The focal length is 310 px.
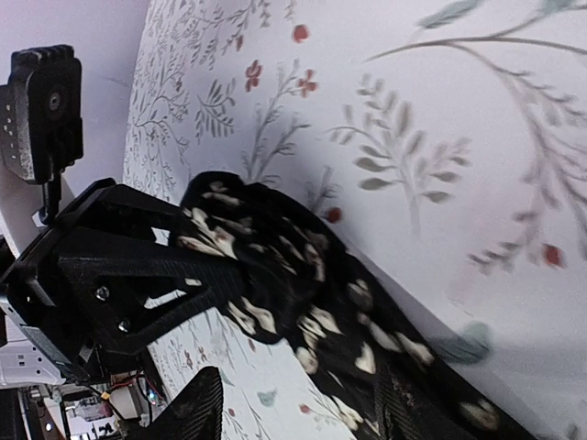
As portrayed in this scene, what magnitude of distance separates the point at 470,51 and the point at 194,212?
10.1 cm

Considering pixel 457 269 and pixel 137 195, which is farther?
pixel 137 195

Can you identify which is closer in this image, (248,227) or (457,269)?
(457,269)

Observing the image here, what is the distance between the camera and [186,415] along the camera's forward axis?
0.063 metres

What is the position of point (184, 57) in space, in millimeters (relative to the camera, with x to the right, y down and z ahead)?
(-96, -139, 236)

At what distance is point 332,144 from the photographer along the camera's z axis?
0.113 metres

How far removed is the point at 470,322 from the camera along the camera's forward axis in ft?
0.248

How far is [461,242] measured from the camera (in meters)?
0.078

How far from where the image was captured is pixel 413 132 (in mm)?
87

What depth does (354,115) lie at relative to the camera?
10.4 centimetres

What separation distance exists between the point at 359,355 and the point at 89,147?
57.8 cm

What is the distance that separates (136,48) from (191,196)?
1.663 feet

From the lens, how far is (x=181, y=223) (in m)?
0.114

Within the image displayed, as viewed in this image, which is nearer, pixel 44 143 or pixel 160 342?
pixel 44 143

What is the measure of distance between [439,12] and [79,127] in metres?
0.149

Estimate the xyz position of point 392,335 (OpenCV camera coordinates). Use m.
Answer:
(0.031, 0.037, 0.092)

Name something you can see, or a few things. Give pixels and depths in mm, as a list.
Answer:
- cloth [275,275]: 102 mm

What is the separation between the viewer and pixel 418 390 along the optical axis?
70 millimetres
